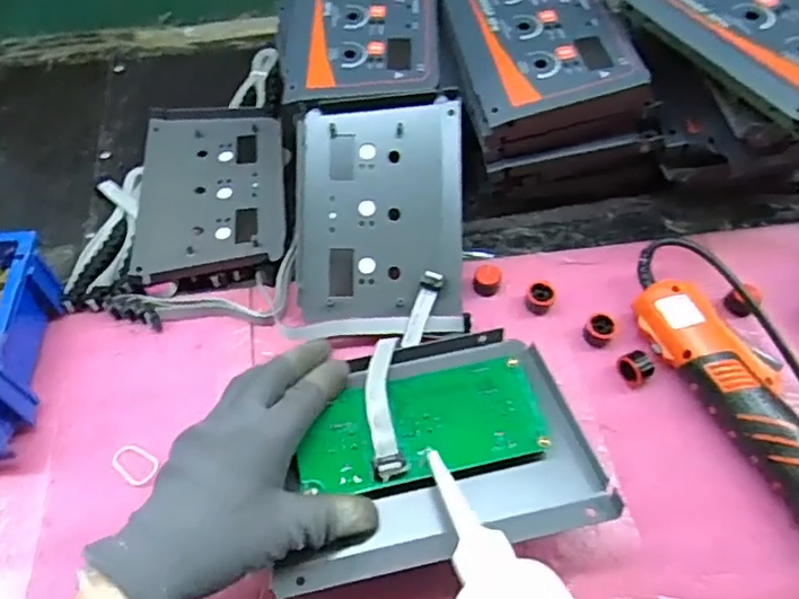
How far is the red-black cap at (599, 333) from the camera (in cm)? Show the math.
Edges: (598, 313), (598, 348)
True size ≈ 2.7 cm
Size in the image = 348 - 313 = 35 px
Focal length ≈ 640 px
Distance from the camera = focal length * true size / size in the image = 640 * 2.7 / 35 = 49.4 cm
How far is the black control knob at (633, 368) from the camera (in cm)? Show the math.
Edges: (622, 355), (644, 383)
True size ≈ 2.6 cm
Size in the image = sqrt((644 - 622)^2 + (383 - 355)^2) = 36 px
Distance from the camera = focal length * true size / size in the image = 640 * 2.6 / 36 = 46.2 cm
